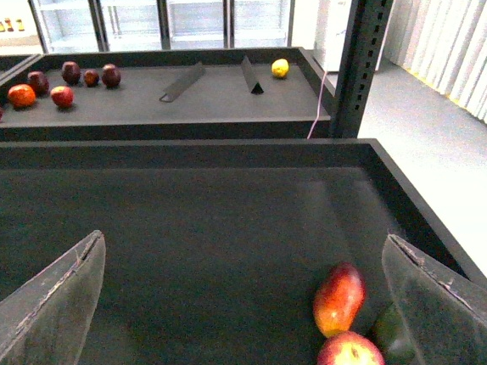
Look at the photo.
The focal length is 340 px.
Which way should the camera pan to bring the apple near (346, 351) to the centre of the view, right or left?
Right.
If only the left half of the picture were kept, would the apple near (346, 351) be cropped out?
Yes.
